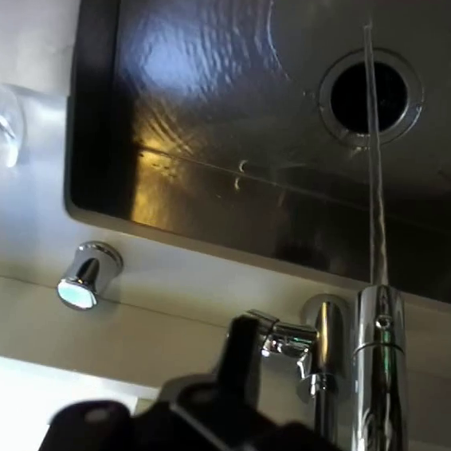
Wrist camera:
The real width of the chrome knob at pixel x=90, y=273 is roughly 4 centimetres.
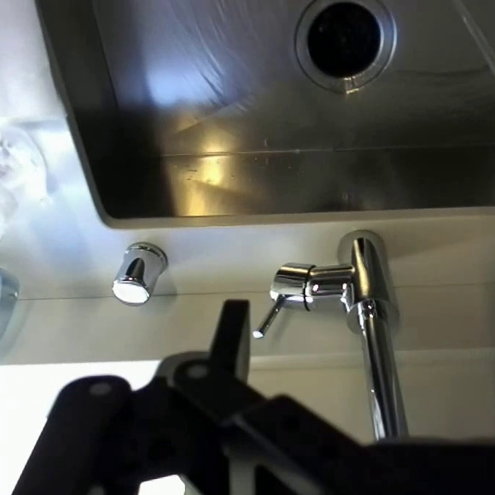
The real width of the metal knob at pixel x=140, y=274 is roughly 4 centimetres.
